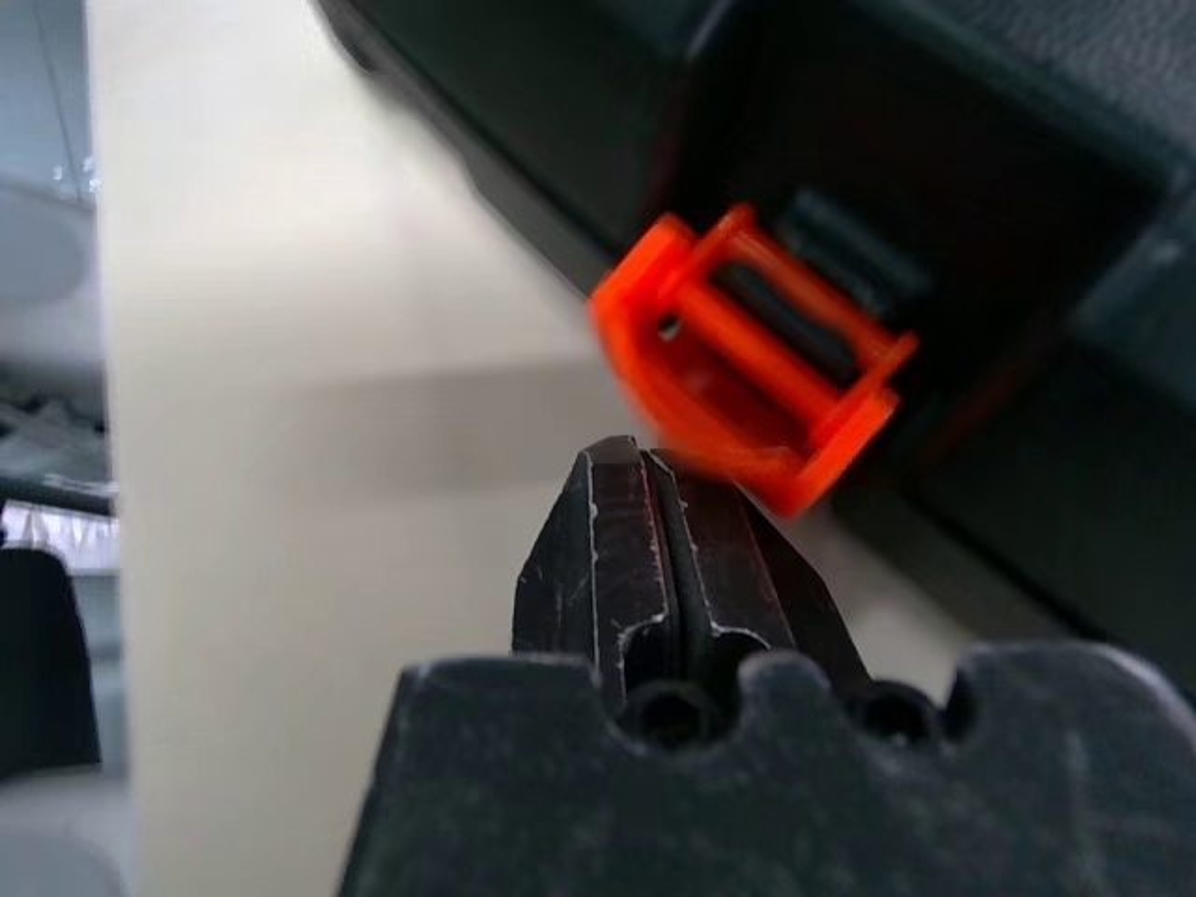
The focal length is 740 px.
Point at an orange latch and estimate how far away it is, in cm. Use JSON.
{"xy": [759, 363], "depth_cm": 7.7}
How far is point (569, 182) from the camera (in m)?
0.093
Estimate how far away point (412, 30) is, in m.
0.098
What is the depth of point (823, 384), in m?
0.076
